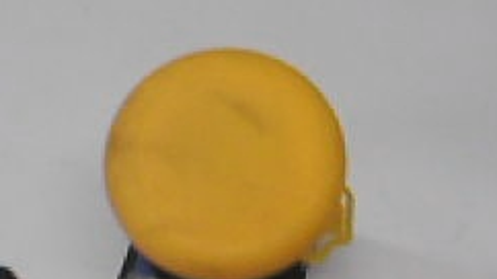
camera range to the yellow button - 6 inches
